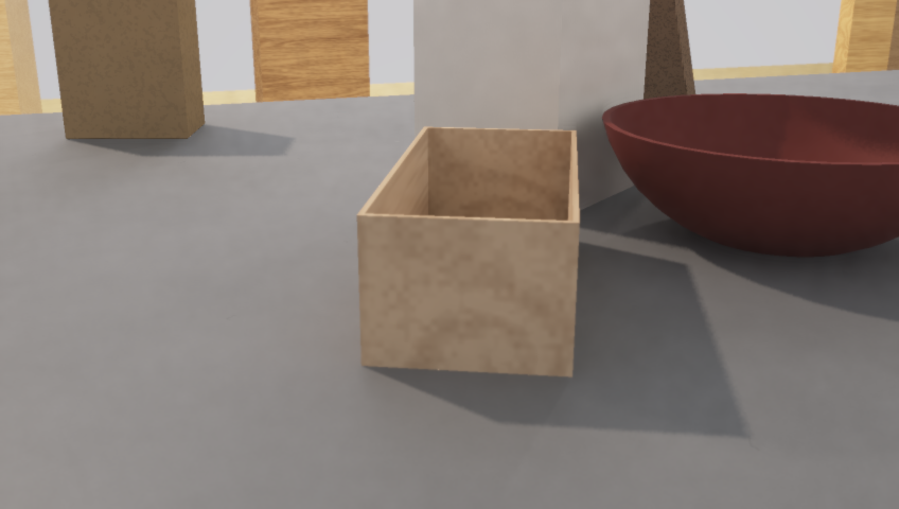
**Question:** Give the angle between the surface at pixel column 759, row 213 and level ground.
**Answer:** 52 deg.

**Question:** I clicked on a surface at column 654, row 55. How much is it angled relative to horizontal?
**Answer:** 62 deg.

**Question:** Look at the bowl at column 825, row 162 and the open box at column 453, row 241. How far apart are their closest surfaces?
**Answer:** 1.4 centimeters.

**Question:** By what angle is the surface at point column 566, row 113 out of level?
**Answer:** 90 deg.

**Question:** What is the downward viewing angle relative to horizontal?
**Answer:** 18 deg.

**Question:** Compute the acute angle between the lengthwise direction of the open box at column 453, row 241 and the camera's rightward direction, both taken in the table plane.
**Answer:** 83 deg.

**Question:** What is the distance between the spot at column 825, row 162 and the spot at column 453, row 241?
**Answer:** 14.1 centimeters.

